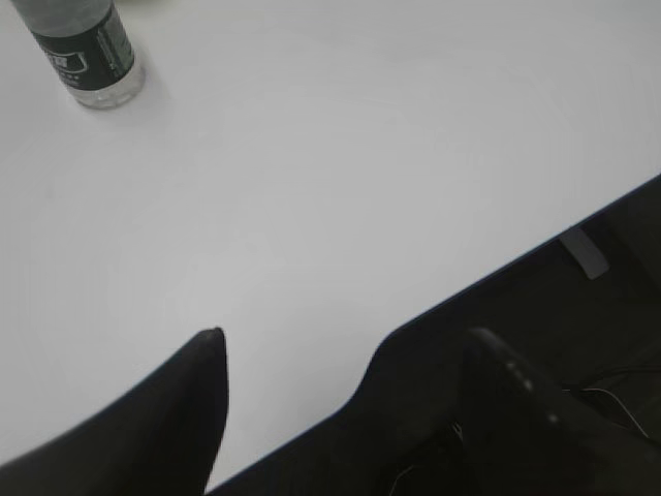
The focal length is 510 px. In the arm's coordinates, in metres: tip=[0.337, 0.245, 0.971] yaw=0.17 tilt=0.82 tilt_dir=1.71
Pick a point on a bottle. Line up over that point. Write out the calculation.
Bottle: pixel (81, 35)
Going straight down, the gripper lands at: (318, 464)
Gap right in the image ≈ -0.165 m
Gap up in the image ≈ 0.238 m
Image right, in the arm's axes = (cos(yaw), sin(yaw)) = (cos(0.17), sin(0.17)) = (0.986, 0.169)
Image up, in the arm's axes = (-sin(yaw), cos(yaw)) = (-0.169, 0.986)
Move = gap right × image right + gap up × image up = -0.165 × (0.986, 0.169) + 0.238 × (-0.169, 0.986) = (-0.203, 0.207) m
New position = tip + move = (0.337, 0.245) + (-0.203, 0.207) = (0.134, 0.452) m
Length of the move = √((-0.203)² + 0.207²) = 0.290 m
Lined up before moving (within 0.02 m)? 0.290 ≥ 0.02, so no
